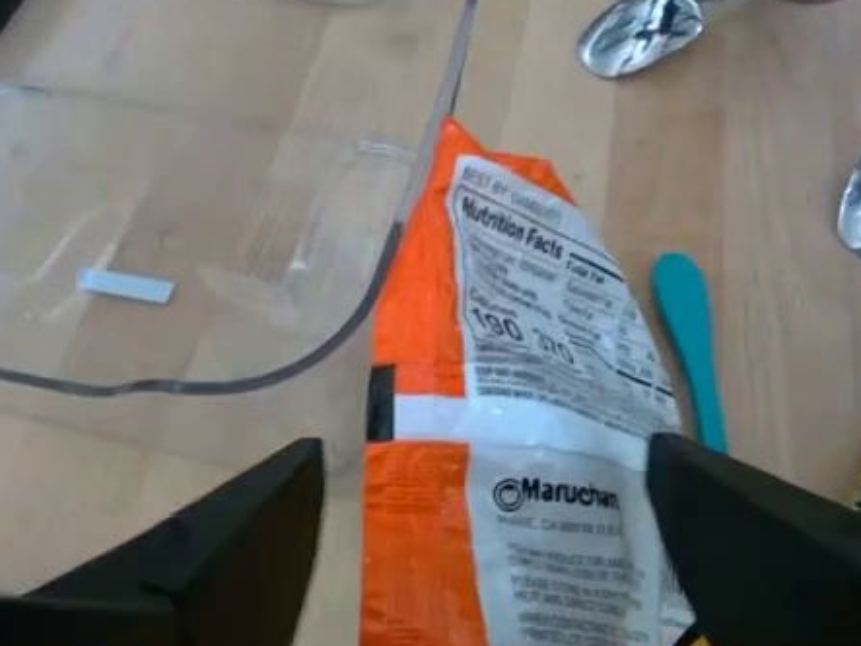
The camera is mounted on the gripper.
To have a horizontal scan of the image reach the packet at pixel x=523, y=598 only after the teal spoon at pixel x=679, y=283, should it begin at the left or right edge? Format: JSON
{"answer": "right"}
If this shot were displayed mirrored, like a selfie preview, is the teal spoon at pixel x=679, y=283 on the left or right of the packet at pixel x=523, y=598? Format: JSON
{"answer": "left"}
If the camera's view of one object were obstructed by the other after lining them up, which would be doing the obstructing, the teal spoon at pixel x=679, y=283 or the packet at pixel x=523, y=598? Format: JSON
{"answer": "the packet"}
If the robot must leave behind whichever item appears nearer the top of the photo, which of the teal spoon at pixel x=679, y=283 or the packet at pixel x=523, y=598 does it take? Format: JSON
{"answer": "the packet"}
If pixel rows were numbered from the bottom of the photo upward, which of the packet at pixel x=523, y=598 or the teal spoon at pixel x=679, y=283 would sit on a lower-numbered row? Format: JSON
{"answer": "the packet"}
